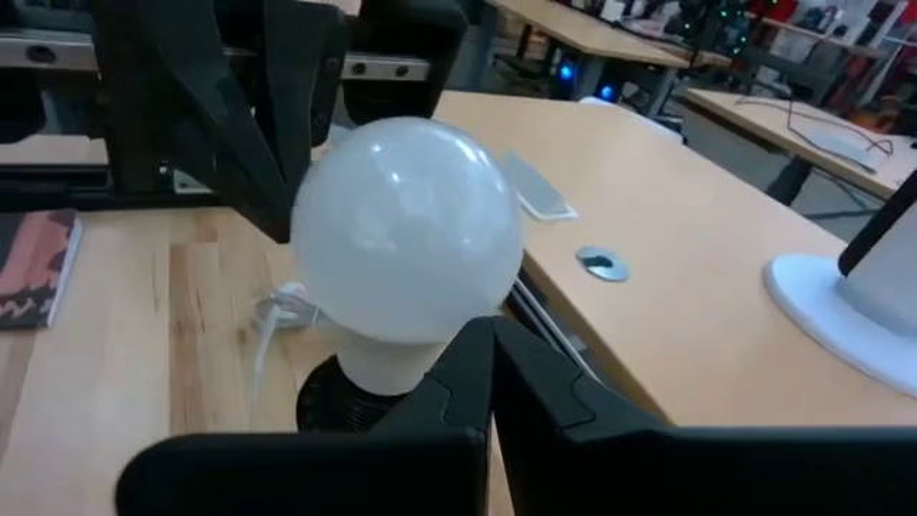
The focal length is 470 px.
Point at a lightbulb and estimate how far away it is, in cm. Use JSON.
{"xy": [406, 235], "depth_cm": 11.5}
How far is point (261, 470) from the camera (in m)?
0.035
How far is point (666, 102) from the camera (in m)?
3.057
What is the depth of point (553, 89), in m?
3.217
